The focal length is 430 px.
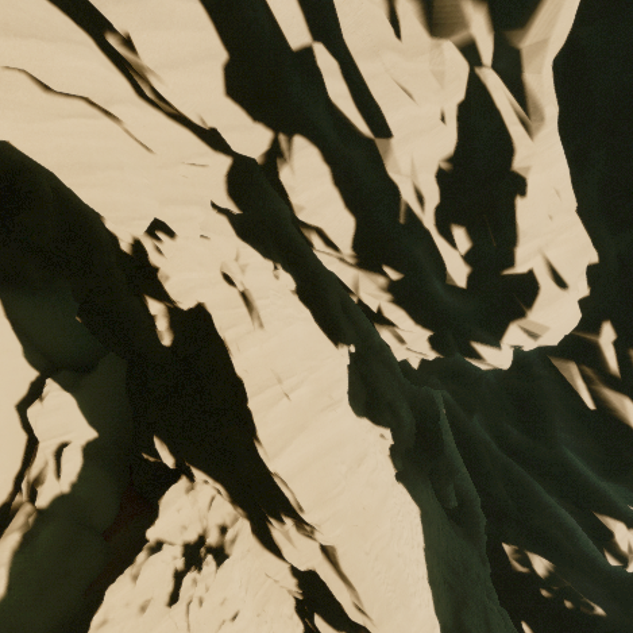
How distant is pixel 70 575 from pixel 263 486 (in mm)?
6437

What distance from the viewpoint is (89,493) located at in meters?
14.8

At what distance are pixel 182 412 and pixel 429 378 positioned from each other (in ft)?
34.6

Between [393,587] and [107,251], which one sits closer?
[107,251]

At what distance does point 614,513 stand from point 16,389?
22.6 metres

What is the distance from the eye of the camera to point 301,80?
9.84 meters

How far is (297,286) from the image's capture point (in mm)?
14318

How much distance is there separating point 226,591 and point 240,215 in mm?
11483

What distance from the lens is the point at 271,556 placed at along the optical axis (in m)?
14.6

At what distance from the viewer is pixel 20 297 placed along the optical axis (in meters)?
17.8

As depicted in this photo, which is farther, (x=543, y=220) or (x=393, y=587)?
(x=393, y=587)

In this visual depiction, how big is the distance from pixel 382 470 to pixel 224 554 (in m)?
6.55

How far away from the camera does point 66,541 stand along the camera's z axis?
13464 mm

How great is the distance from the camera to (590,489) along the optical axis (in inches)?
637

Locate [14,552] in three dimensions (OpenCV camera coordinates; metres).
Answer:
(-8.90, 6.95, 12.16)

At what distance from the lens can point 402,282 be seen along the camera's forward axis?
13035 mm

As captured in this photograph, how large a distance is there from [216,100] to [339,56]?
114 inches

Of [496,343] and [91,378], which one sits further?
[91,378]

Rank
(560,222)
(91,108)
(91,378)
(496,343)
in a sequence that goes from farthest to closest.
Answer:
1. (91,378)
2. (496,343)
3. (560,222)
4. (91,108)

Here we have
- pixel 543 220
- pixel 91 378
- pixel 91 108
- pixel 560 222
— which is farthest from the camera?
pixel 91 378

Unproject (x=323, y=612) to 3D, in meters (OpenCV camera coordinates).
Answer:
(0.22, 10.84, 15.57)

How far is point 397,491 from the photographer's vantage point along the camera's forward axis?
1929cm

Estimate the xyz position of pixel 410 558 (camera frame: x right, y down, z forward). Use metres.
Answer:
(3.79, 9.80, 17.42)
